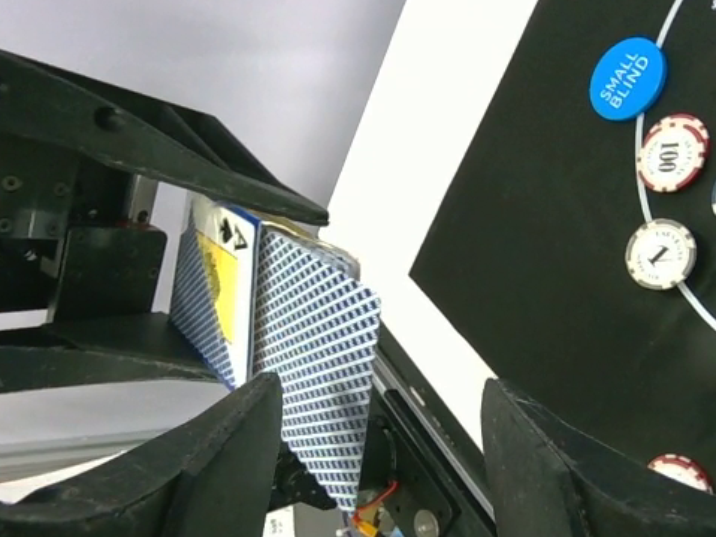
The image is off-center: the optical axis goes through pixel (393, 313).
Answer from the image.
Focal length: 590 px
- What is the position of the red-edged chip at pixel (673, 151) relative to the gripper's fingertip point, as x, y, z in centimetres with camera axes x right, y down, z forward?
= [16.6, -11.3, 19.2]
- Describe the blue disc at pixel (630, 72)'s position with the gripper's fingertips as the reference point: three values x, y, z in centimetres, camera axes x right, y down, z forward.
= [15.1, -16.9, 21.6]
